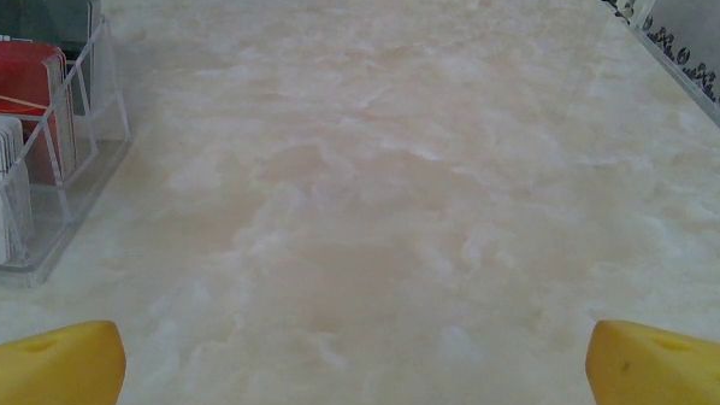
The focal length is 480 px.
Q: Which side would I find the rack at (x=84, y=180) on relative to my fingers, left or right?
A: left
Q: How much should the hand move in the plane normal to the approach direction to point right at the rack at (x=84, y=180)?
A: 5.2 inches left, 1.3 inches down
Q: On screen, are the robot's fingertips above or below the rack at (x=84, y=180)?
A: below
